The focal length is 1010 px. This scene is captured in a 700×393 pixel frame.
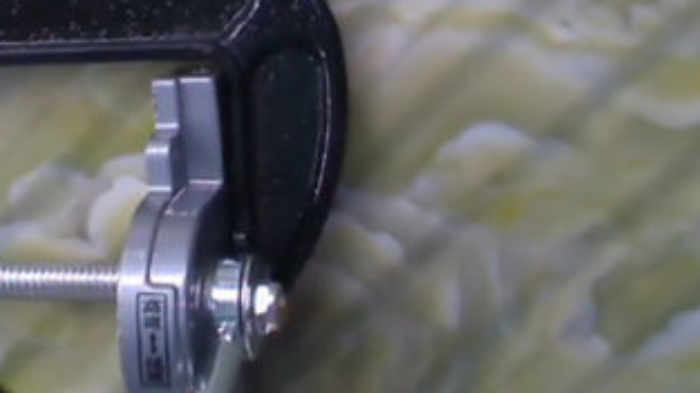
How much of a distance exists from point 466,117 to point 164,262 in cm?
12.7

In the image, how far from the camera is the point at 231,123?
1.161 feet

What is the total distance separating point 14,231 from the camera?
15.29 inches

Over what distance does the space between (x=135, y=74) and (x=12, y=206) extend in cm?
7.3

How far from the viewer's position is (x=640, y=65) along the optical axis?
363mm

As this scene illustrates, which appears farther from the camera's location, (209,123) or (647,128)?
(647,128)

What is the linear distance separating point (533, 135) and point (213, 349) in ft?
0.459

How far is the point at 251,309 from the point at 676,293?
0.532 feet

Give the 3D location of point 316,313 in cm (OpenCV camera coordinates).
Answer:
(-1.3, 4.5, 39.1)

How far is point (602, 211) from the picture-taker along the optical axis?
37.6cm

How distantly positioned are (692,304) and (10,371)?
26.6 cm

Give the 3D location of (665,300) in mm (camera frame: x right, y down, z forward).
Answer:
(115, 38, 384)

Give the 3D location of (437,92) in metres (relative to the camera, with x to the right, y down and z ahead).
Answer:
(0.031, -0.038, 0.368)

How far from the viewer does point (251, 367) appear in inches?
15.65

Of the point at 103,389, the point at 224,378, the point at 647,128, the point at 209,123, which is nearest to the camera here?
the point at 224,378

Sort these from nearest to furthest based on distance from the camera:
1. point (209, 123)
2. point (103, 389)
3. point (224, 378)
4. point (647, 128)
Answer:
1. point (224, 378)
2. point (209, 123)
3. point (647, 128)
4. point (103, 389)

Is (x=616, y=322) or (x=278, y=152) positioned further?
(x=616, y=322)

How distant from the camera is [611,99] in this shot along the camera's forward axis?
0.366m

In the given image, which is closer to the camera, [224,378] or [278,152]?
[224,378]

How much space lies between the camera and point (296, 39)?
1.153 ft

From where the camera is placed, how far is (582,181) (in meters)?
0.374

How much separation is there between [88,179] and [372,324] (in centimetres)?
12.3

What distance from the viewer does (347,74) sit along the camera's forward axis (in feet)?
1.196
